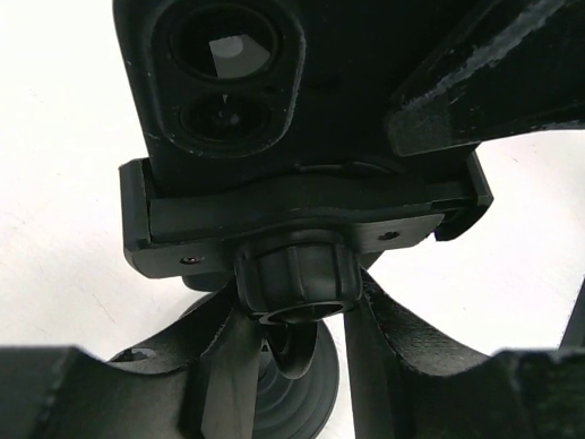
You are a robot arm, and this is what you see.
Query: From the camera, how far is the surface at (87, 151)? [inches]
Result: Roughly 13.5 in.
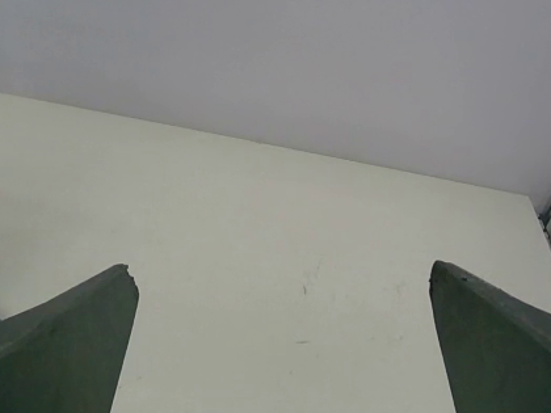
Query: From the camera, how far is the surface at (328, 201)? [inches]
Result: Roughly 25.7 in.
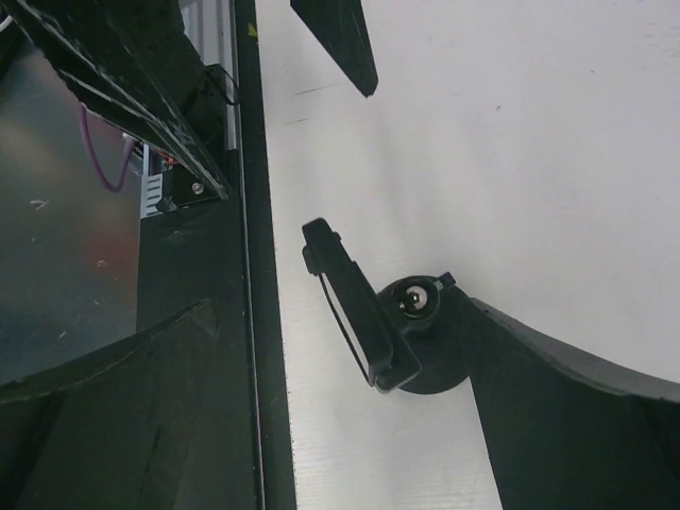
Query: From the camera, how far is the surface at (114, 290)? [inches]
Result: Roughly 18.9 in.
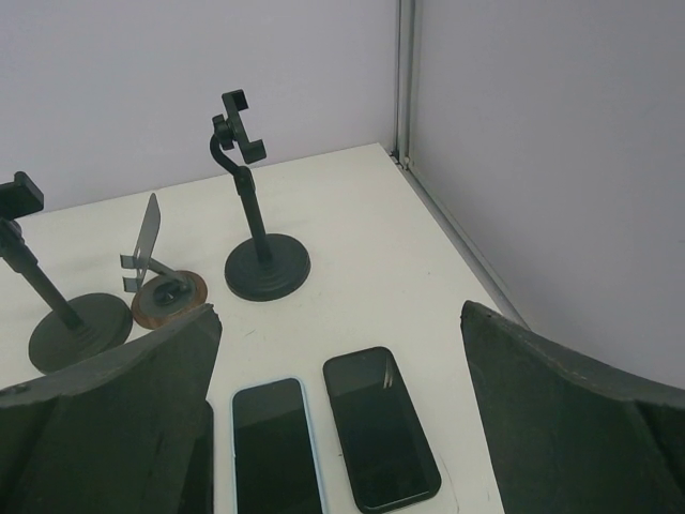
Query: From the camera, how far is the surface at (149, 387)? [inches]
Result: Roughly 3.8 in.
